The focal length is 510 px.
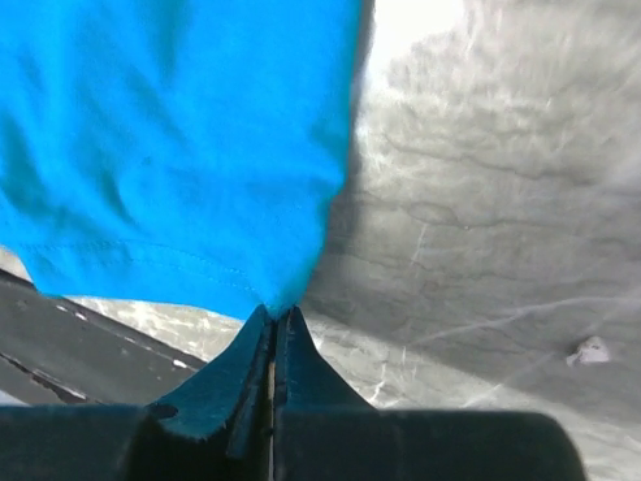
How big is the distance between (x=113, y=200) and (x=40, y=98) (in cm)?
3.3

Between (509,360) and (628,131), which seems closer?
(628,131)

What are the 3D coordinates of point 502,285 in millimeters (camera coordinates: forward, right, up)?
(120, 42, -10)

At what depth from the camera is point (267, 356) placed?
10.5 centimetres

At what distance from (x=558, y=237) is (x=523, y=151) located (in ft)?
0.068

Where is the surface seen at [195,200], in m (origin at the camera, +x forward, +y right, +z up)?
(0.136, -0.034, 0.011)

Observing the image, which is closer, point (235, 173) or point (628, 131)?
point (628, 131)

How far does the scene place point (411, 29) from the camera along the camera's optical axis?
95 mm

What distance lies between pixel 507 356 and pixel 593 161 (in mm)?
57

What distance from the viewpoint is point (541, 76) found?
0.091 metres

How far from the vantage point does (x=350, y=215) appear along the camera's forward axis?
0.415ft

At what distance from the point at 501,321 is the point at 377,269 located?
33 millimetres

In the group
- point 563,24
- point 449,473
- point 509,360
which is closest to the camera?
point 449,473

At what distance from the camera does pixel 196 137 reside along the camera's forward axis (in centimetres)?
12.6

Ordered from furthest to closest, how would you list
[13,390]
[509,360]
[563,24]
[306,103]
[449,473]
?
[13,390] → [509,360] → [306,103] → [563,24] → [449,473]

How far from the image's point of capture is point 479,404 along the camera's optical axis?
0.147 metres

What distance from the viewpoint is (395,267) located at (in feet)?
0.428

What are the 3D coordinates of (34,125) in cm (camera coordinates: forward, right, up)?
(14.4, -8.3, 3.3)

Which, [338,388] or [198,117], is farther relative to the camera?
[198,117]

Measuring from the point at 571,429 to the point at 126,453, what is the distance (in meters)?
0.138

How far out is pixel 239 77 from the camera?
0.112 meters

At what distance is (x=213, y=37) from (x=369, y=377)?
0.355ft

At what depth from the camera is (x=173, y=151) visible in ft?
0.431
